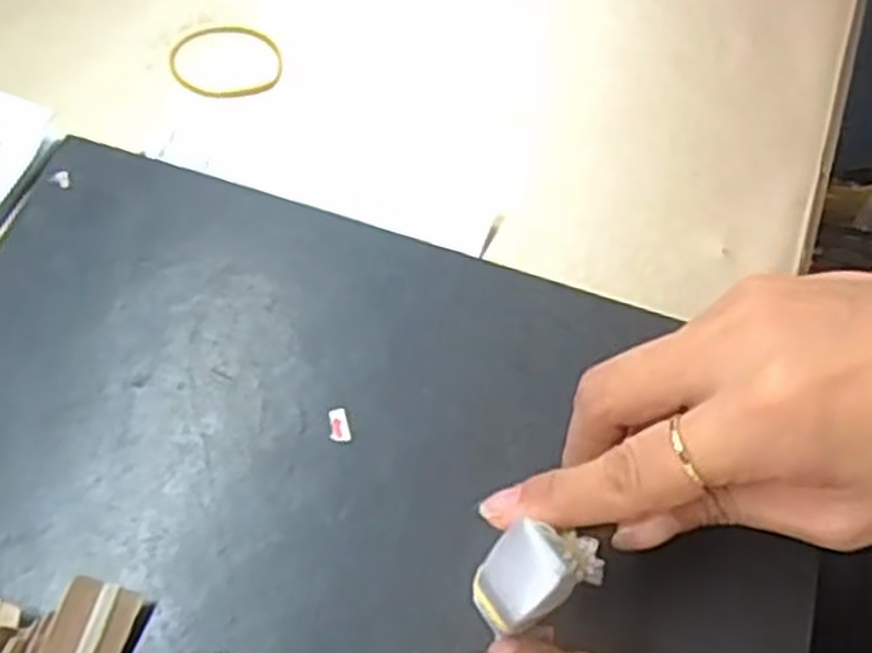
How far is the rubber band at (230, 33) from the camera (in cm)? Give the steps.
Edge pixels: (168, 65), (283, 59)
Actual size ~ 5.1 cm
Apparent size = sqrt((283 - 168)**2 + (65 - 59)**2) = 115 px
Focal length ~ 930 px
Distance from the camera = focal length * actual size / apparent size = 930 * 5.1 / 115 = 41.2 cm
